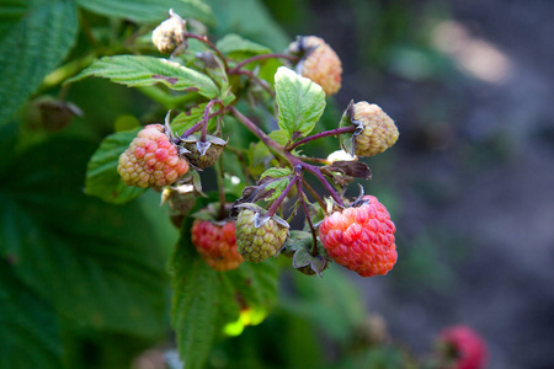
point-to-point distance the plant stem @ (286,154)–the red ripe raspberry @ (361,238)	33 millimetres
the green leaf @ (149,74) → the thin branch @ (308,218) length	58 millimetres
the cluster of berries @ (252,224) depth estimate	212 millimetres
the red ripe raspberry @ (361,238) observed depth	215 millimetres
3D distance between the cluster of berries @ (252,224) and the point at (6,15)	125 millimetres
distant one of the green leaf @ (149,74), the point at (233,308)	the point at (233,308)
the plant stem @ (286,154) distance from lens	231 millimetres
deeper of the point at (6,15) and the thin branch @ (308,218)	the point at (6,15)
